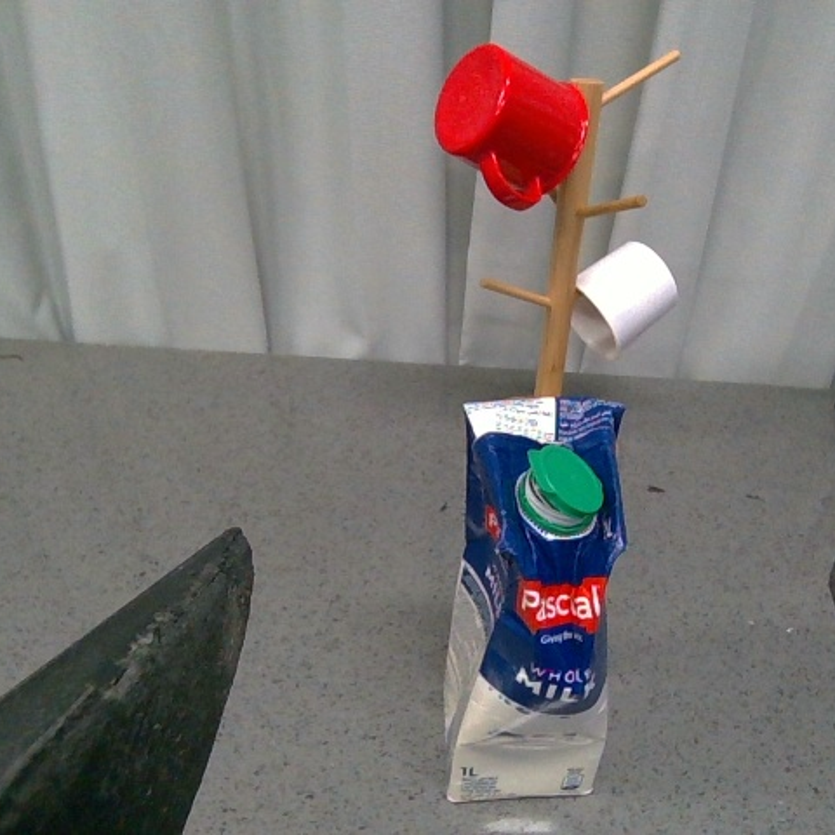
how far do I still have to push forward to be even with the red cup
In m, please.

0.361 meters

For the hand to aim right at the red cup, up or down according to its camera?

Up

